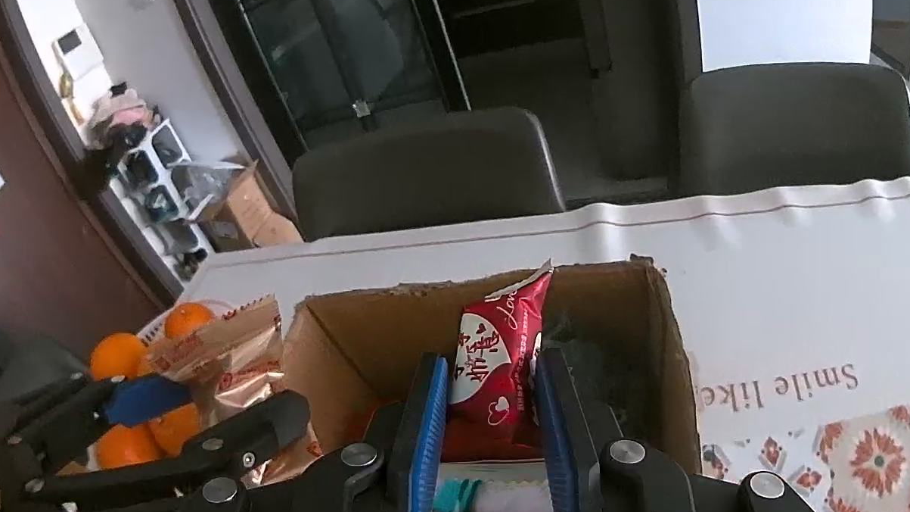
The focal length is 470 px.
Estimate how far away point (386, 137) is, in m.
0.58
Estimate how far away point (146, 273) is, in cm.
165.3
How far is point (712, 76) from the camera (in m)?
0.50
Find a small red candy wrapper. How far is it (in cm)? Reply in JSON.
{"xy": [501, 329], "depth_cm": 12.1}
